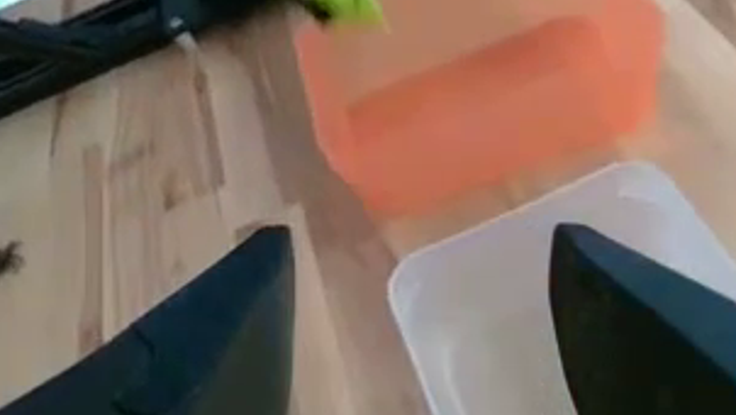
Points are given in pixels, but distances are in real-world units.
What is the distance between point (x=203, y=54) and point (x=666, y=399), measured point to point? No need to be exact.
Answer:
Around 0.57 metres, point to point.
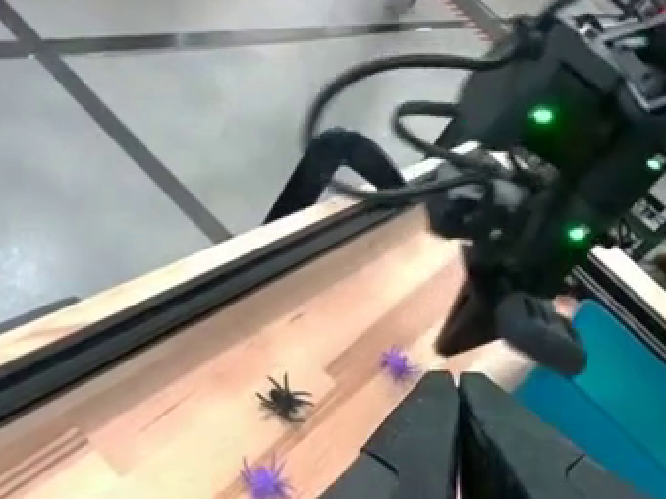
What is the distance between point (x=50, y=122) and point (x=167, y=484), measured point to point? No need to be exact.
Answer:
Around 1.69 metres, point to point.
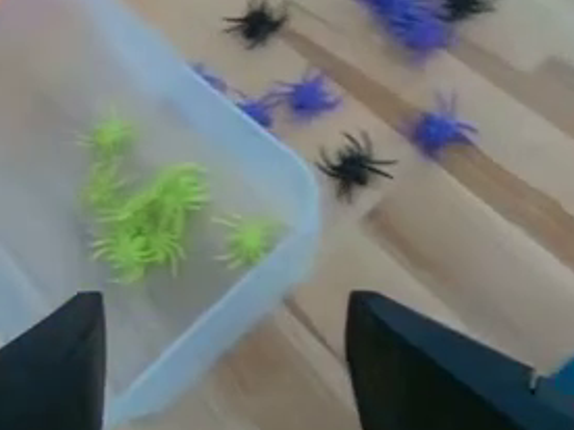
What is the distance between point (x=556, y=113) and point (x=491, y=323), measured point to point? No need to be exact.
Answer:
Around 0.10 metres, point to point.
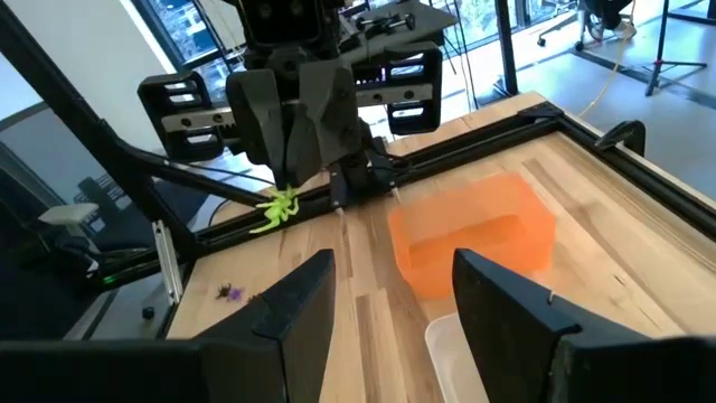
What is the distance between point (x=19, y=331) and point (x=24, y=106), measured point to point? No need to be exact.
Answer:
Around 1.19 metres, point to point.
